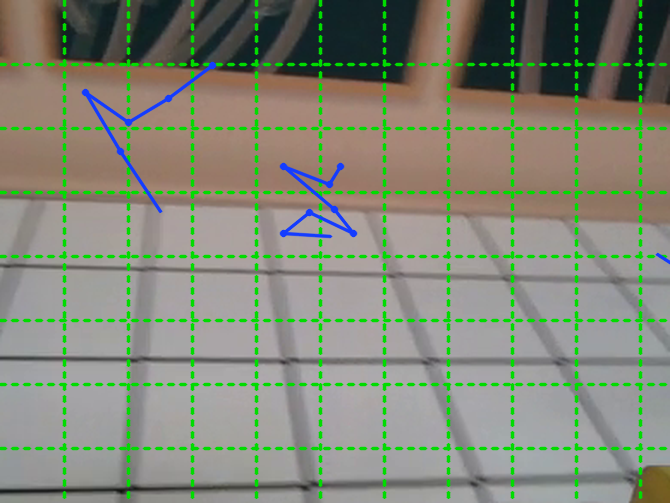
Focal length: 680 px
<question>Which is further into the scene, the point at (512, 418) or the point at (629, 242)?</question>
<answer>point at (629, 242)</answer>
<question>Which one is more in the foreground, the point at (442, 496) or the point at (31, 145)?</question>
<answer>point at (442, 496)</answer>
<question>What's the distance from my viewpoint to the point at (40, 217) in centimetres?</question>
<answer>55.6</answer>
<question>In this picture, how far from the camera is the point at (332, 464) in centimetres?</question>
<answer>39.5</answer>
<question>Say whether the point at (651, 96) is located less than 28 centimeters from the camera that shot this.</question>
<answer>no</answer>
